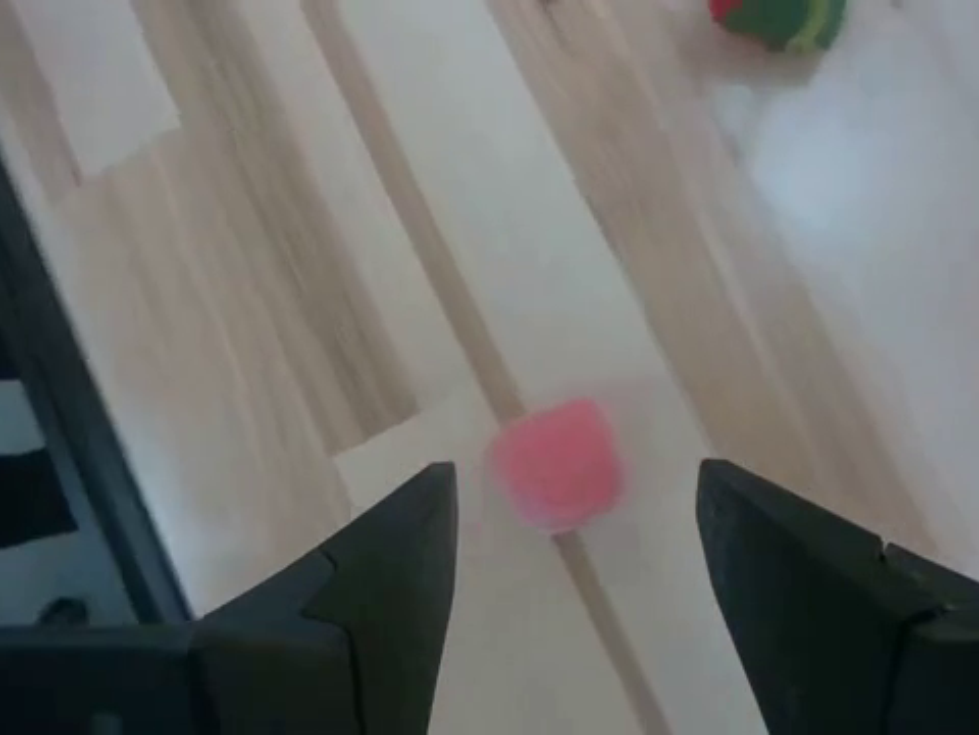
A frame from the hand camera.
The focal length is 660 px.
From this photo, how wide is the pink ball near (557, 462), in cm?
Approximately 2.7 cm.

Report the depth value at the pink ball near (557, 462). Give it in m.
Approximately 0.147 m.

